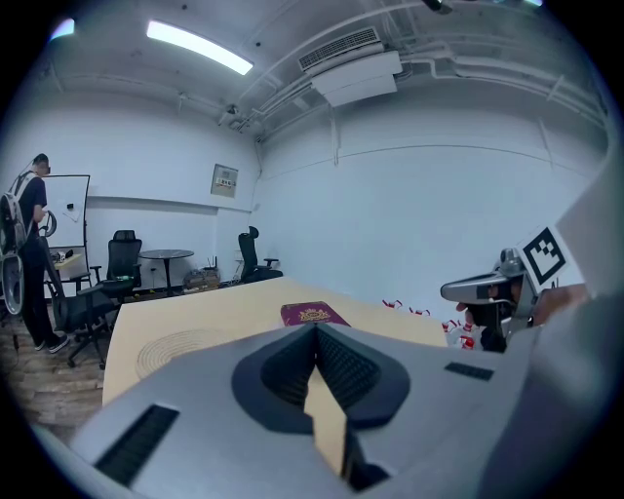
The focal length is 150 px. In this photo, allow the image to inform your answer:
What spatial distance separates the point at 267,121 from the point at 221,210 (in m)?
1.85

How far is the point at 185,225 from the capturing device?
1.92 meters

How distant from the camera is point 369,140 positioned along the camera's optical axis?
4.742ft

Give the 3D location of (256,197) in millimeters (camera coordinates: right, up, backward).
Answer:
(-1094, 1076, -2712)

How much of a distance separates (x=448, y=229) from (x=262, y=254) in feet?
8.82

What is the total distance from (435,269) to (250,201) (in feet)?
10.07

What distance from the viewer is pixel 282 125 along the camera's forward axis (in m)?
2.10

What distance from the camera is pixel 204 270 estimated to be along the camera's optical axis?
209.4 cm

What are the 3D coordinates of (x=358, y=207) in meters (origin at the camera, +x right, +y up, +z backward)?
(0.516, 0.502, -1.574)

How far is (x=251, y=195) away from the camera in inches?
105.96

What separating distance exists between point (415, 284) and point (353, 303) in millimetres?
948

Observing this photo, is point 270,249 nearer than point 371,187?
No

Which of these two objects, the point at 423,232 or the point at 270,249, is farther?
the point at 270,249

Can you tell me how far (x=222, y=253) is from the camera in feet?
8.07

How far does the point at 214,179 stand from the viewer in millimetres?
2090

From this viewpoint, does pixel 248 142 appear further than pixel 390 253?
Yes

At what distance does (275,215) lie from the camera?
2.41 meters
